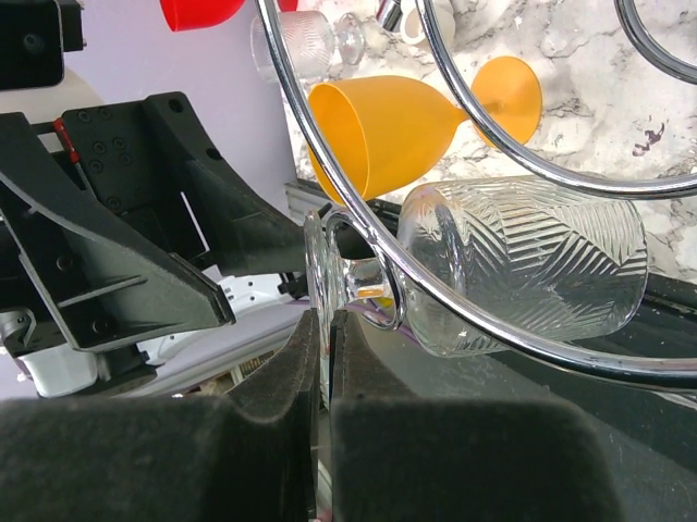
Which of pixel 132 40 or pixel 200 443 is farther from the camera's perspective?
pixel 132 40

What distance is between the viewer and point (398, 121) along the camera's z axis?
265 mm

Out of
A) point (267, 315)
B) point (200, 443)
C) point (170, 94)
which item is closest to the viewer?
point (200, 443)

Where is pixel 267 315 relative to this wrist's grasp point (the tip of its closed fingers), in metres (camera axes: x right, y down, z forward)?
(-0.170, 0.088, 0.739)

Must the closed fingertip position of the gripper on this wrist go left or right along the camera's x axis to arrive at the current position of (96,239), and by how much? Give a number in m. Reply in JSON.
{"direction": "left", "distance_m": 0.089}

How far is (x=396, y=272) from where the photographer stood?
0.422 ft

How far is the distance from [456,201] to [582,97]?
221 millimetres

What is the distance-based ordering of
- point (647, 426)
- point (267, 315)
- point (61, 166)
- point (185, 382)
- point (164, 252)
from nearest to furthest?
1. point (164, 252)
2. point (61, 166)
3. point (647, 426)
4. point (185, 382)
5. point (267, 315)

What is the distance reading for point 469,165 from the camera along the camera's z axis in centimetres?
41.3

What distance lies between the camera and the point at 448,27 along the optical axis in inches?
13.43

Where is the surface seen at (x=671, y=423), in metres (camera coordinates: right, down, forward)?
(0.242, 0.121, 0.319)

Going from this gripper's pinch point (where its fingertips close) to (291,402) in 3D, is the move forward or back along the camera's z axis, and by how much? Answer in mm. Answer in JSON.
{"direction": "back", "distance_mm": 79}

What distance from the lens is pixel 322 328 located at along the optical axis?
0.405ft

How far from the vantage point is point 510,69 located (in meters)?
0.337

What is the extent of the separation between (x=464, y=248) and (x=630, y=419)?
0.312 metres

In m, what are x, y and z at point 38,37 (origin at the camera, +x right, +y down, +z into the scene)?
(-0.138, -0.100, 0.187)

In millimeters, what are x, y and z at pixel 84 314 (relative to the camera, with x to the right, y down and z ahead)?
(-114, 22, 180)

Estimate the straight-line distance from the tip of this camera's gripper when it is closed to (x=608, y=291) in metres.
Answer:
0.102

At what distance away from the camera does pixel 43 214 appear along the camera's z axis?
0.173 meters

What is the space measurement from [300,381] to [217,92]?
2.434 feet

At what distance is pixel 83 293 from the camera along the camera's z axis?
177 millimetres

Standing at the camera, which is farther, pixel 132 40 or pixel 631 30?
pixel 132 40

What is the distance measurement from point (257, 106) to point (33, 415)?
0.799m

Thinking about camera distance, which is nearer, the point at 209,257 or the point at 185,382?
the point at 209,257

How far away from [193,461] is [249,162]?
0.803 meters

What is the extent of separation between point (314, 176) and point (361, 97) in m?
0.470

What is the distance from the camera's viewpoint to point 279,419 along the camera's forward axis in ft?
0.158
